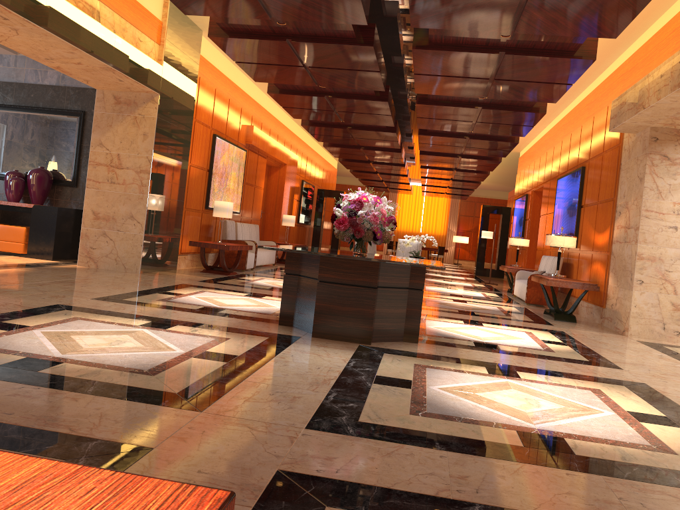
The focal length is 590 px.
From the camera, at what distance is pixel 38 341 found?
12.7ft

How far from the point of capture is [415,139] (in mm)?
18561

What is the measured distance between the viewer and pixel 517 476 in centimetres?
243

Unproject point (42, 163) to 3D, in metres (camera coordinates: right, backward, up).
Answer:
(-5.20, -10.29, 1.19)

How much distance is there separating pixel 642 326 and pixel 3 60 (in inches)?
440

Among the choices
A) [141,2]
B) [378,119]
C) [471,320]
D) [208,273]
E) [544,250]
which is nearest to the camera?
[471,320]

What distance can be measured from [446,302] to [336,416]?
6.85 meters

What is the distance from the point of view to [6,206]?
32.8 ft

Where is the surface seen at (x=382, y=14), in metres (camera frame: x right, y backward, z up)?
(0.61, -8.57, 3.15)

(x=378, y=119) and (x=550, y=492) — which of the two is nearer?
(x=550, y=492)

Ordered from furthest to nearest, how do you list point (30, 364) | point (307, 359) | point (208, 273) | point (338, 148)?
1. point (338, 148)
2. point (208, 273)
3. point (307, 359)
4. point (30, 364)

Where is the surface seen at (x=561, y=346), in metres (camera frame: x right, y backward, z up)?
(2.30, -6.12, -1.20)

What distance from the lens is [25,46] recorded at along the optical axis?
701 centimetres

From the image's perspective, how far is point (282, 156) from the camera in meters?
16.1

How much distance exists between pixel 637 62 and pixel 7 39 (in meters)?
8.19

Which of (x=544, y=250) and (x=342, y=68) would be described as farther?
(x=544, y=250)

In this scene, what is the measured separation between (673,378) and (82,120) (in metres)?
9.49

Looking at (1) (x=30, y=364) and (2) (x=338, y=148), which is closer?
(1) (x=30, y=364)

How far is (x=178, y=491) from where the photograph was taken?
32.2 inches

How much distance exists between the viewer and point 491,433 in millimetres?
2967

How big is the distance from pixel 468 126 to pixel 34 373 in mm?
9721

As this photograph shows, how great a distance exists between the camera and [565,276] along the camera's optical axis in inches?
357

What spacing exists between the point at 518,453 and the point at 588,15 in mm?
4597
